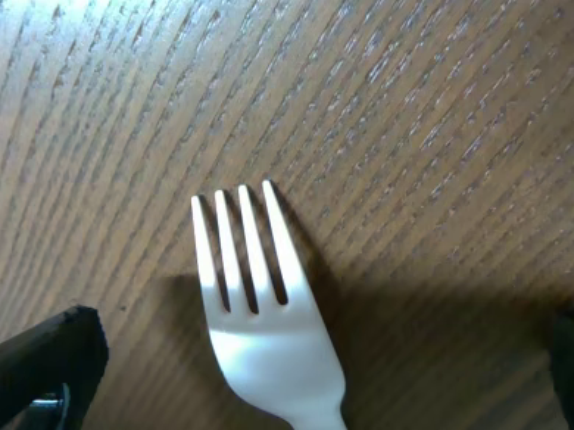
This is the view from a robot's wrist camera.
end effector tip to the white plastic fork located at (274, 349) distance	1 cm
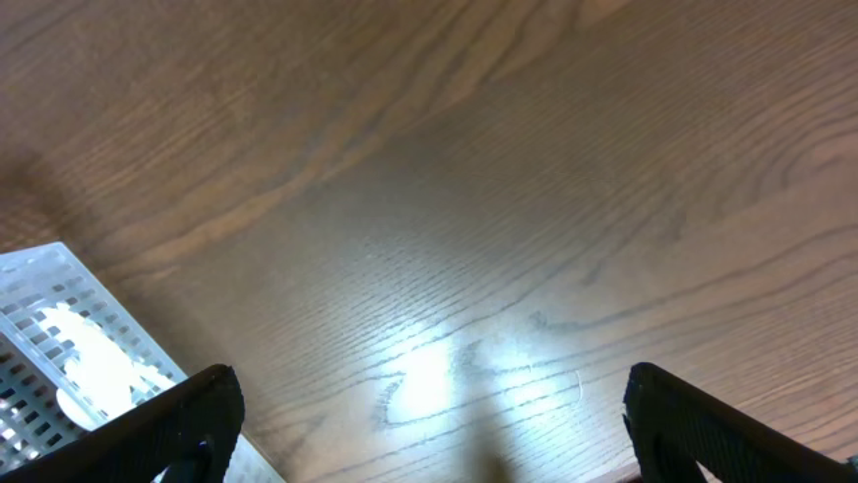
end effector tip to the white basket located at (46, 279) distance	37 cm
